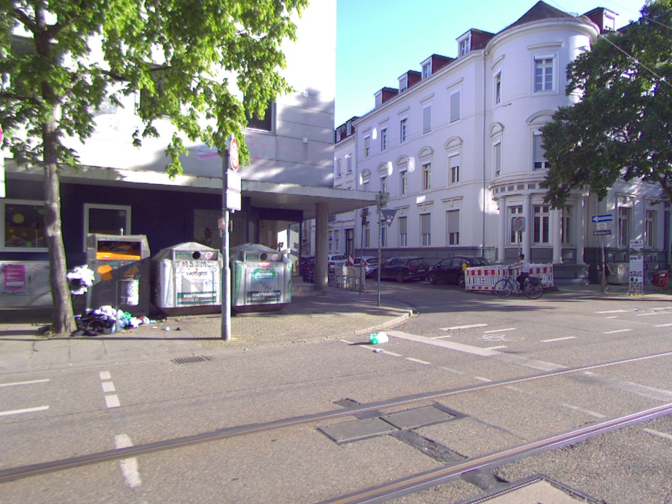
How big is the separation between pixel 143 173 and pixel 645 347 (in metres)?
11.4

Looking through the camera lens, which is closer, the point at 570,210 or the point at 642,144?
the point at 642,144

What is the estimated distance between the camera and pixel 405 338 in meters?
8.50

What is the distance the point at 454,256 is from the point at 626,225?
10.9 meters

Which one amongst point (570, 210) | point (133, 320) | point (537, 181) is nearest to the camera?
point (133, 320)

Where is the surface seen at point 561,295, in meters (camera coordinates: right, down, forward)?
(8.43, 1.56, 17.26)

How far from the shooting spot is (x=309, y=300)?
13736mm

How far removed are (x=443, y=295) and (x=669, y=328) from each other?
26.9 feet

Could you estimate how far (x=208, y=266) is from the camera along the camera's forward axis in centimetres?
1038

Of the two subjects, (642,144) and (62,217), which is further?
(642,144)

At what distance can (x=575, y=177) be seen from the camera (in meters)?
20.8

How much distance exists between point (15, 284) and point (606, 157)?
18.5 m

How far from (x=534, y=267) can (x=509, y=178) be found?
591cm

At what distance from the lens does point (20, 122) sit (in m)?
9.63

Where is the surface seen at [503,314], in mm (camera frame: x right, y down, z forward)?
(4214, 1501, 11637)

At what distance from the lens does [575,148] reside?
714 inches

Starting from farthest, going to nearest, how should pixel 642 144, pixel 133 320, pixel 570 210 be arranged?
pixel 570 210 > pixel 642 144 > pixel 133 320

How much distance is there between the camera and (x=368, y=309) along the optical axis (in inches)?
461

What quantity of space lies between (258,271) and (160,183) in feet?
14.4

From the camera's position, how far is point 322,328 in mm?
9259

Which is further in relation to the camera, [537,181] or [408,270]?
[408,270]

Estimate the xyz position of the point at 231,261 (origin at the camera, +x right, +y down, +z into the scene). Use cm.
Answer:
(-239, 21, 1063)

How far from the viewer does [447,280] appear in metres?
24.7
